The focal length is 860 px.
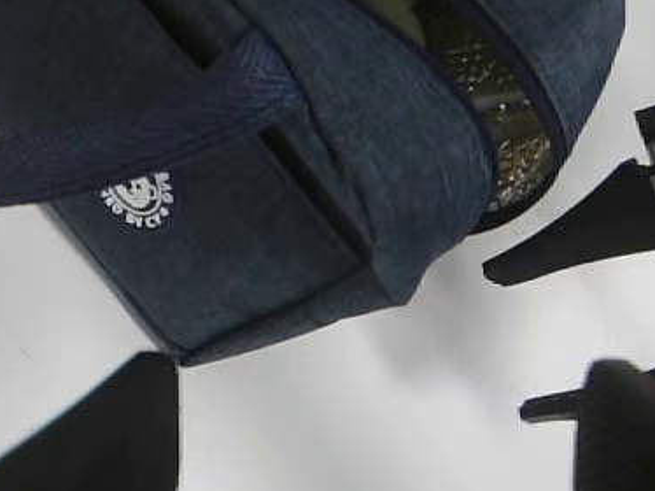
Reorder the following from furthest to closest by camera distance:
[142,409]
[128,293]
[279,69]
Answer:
[128,293] > [279,69] > [142,409]

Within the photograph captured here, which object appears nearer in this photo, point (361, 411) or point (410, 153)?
point (410, 153)

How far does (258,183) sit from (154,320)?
0.13 metres

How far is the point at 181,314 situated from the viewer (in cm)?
33.4

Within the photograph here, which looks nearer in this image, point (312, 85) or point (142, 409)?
point (142, 409)

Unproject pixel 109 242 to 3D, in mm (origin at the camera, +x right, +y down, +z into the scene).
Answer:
(-82, -1, 330)

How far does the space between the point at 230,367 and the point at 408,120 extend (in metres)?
0.20

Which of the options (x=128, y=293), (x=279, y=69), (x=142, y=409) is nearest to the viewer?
(x=142, y=409)

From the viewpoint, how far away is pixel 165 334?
356 millimetres

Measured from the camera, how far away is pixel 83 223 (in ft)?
1.09

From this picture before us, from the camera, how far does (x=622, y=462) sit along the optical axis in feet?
0.34

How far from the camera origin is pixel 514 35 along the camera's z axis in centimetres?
23.8

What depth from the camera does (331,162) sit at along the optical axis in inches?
8.00

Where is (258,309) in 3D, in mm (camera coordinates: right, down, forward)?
(-23, 22, 295)

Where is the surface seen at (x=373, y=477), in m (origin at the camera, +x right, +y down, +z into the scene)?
(0.021, 0.105, 0.397)

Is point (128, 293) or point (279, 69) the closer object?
point (279, 69)

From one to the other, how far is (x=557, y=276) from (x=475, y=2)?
0.24 m

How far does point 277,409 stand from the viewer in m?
0.39

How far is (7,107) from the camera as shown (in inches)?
12.74

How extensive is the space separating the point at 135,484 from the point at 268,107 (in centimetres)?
10.3

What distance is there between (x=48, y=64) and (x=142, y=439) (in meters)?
0.21

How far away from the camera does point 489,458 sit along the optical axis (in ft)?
1.37

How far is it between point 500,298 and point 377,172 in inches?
9.93
